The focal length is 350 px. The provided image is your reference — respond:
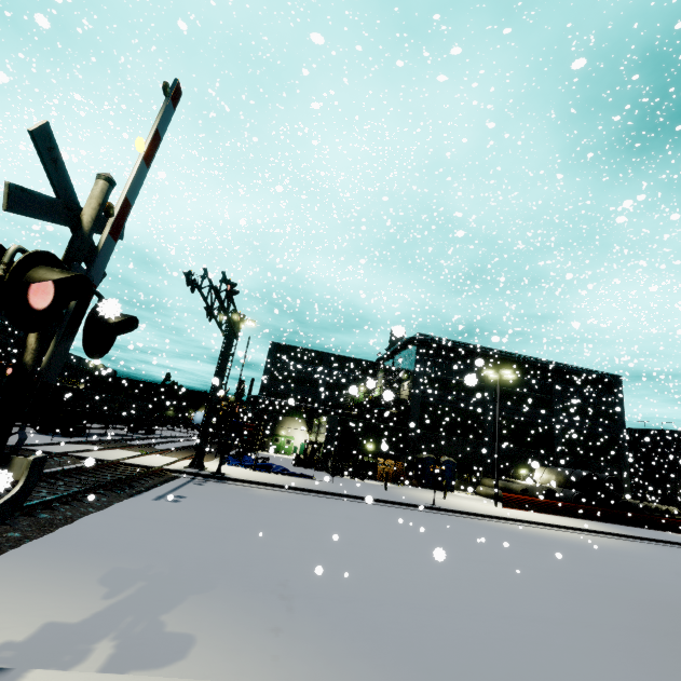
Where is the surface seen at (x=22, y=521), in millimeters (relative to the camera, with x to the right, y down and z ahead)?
(-7003, 4015, 7640)

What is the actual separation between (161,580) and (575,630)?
8096mm

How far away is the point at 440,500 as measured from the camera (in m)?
22.9

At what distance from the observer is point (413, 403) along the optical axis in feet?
113

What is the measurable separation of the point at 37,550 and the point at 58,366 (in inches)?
204

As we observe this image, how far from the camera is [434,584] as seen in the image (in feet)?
26.8

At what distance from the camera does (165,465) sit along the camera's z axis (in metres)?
18.0

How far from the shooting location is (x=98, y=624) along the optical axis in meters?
4.67

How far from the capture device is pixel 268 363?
4902 cm

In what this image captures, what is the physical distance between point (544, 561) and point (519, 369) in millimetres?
29017

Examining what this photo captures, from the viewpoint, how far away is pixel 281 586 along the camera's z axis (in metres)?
6.72

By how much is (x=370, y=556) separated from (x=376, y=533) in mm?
2841

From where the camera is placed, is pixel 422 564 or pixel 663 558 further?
pixel 663 558

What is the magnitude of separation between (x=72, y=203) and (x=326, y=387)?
4664cm

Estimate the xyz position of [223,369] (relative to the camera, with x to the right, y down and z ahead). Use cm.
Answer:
(-693, 180, 2065)

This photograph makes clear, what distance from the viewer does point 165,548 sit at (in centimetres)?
770

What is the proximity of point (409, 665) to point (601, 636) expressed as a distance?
4.82 meters

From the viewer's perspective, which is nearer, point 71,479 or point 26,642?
point 26,642

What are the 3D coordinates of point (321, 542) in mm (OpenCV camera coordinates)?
(-556, 5914, 10066)

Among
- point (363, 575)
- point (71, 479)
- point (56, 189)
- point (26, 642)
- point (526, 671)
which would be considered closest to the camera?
point (56, 189)

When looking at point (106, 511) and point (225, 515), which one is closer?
point (106, 511)

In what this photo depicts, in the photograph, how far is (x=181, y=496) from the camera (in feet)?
42.6

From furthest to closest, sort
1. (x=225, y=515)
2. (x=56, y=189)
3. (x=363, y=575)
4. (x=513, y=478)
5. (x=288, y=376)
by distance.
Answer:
(x=288, y=376)
(x=513, y=478)
(x=225, y=515)
(x=363, y=575)
(x=56, y=189)
